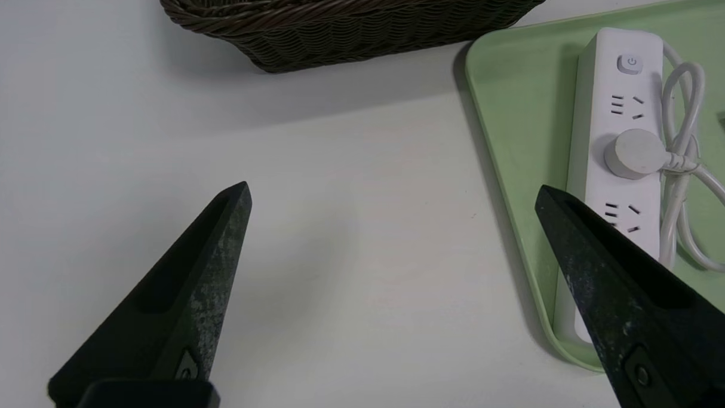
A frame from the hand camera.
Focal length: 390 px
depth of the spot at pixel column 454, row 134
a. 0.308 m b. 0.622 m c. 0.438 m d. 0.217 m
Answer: a. 0.308 m
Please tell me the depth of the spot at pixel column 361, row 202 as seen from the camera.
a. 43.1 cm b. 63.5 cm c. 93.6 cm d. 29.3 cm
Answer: d. 29.3 cm
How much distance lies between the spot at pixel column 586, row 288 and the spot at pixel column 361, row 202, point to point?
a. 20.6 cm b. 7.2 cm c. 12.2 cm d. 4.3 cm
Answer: a. 20.6 cm
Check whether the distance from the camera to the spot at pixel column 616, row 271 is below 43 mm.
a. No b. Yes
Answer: a. No
